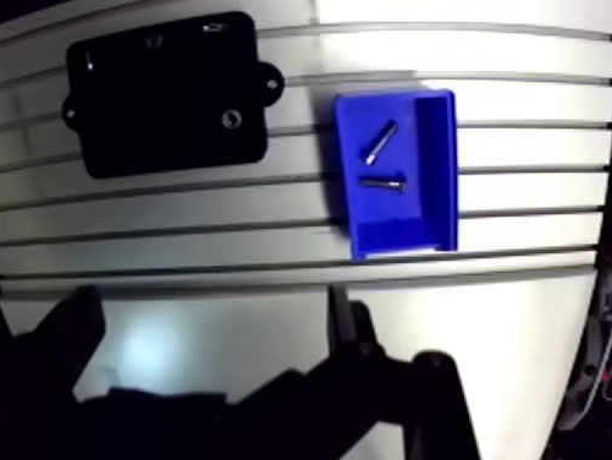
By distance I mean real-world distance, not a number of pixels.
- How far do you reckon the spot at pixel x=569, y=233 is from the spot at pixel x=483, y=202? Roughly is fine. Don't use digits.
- five inches
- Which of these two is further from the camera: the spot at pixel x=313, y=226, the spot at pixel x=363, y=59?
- the spot at pixel x=313, y=226
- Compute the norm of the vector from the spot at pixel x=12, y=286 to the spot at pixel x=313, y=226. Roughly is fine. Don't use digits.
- seventeen inches
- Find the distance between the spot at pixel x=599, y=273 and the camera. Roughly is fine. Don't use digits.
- twenty inches
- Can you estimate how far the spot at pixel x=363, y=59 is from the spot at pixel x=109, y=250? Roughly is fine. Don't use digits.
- fourteen inches
